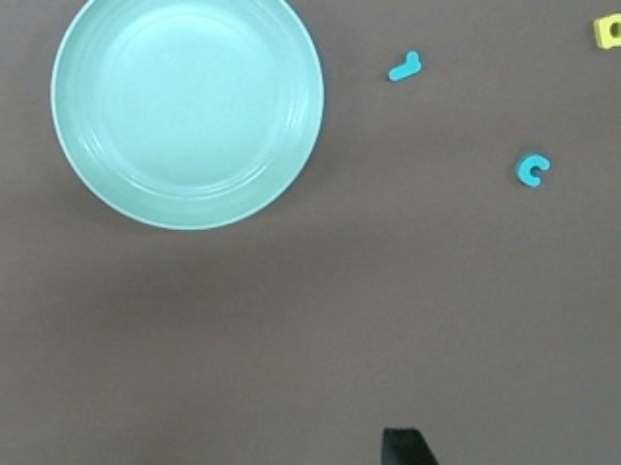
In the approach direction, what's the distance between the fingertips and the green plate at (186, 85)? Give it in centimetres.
40.4
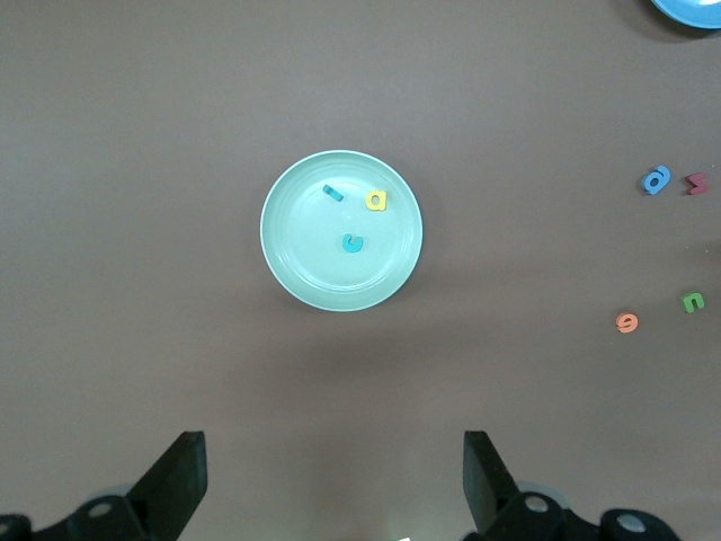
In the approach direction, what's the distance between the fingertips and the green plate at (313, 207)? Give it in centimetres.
39.0
